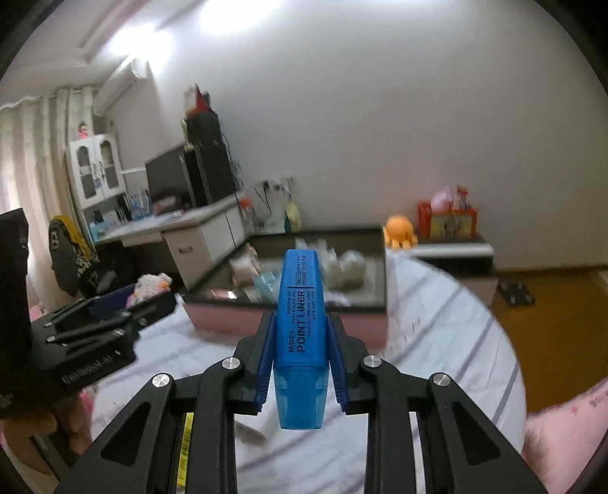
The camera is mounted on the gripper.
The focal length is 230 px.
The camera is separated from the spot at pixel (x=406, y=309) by 0.28 m.
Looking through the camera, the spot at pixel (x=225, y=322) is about 0.29 m away.
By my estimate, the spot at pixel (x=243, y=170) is 1.44 m from the camera.
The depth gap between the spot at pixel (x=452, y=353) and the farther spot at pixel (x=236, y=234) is 1.22 m.
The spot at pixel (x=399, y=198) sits 1.25 m from the camera.
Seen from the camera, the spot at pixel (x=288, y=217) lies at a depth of 1.31 m.
